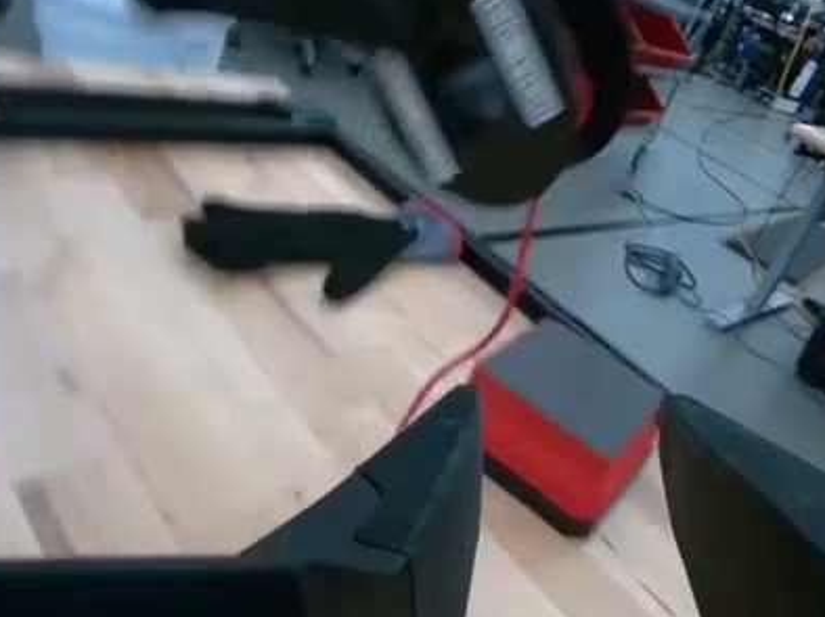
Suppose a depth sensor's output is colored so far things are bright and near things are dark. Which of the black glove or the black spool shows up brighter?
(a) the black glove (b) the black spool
a
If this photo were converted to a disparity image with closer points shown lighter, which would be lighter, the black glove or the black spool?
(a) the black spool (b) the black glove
a
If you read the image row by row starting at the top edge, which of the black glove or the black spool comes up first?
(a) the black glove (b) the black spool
b
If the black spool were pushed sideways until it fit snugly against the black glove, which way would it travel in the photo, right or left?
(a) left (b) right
a
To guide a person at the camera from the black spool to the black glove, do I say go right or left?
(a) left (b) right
a
